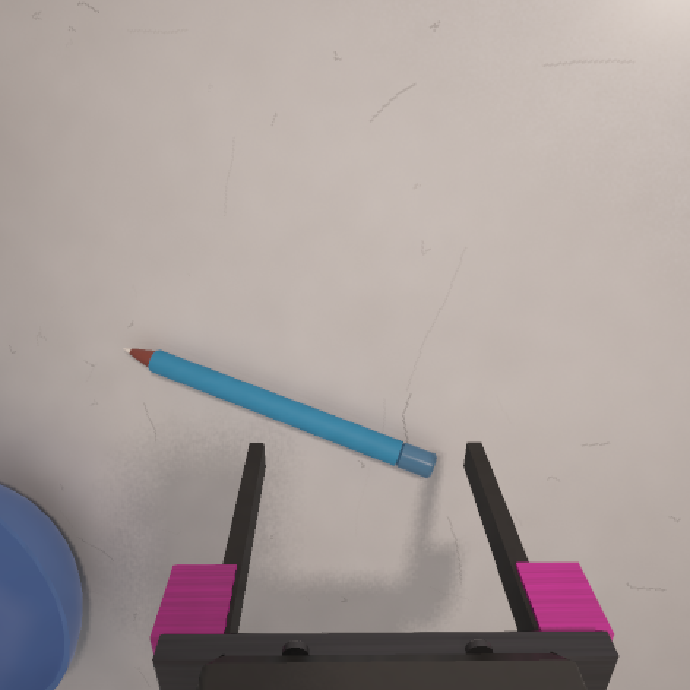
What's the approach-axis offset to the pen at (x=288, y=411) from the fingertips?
Approximately 4.4 centimetres
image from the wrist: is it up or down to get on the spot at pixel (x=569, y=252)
Up
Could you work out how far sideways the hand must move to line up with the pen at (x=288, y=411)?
2.8 centimetres left
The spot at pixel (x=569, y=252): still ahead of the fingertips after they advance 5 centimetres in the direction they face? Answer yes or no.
No
